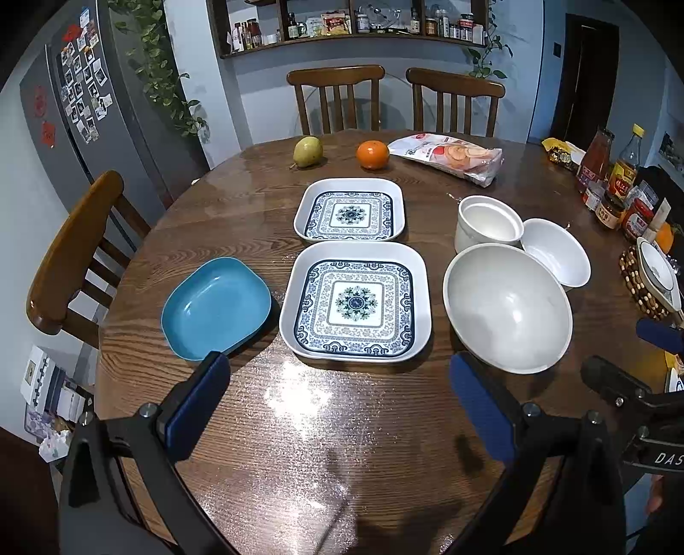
Q: Is it the case that the big white bowl located at (506,308) is closer to the camera than the blue dish located at (216,307)?
A: yes
Q: Please report the distance between the lens and the smaller patterned plate located at (349,210).
A: I'd estimate 14.9 inches.
Q: Estimate depth: the snack bag located at (449,156).
A: It's 16.0 inches away.
Q: Along the viewing direction, how far away is the surface at (185,306)?
A: Roughly 11.3 inches from the viewpoint.
Q: depth of the pear located at (307,152)
A: 17.8 inches, roughly.
Q: How far from the camera would you say the small straight-sided white bowl located at (487,222) is?
A: Roughly 11.6 inches.
